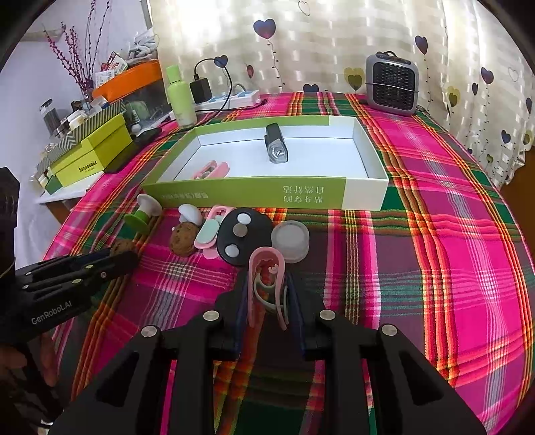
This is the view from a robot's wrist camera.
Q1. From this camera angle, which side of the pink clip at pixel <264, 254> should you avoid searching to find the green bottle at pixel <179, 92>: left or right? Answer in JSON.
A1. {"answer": "right"}

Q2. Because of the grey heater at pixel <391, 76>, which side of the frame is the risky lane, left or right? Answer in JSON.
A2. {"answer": "right"}

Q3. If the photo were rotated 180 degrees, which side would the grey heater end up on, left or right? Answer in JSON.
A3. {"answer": "left"}

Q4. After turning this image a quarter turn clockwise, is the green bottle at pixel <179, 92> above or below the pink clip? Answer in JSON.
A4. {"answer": "above"}

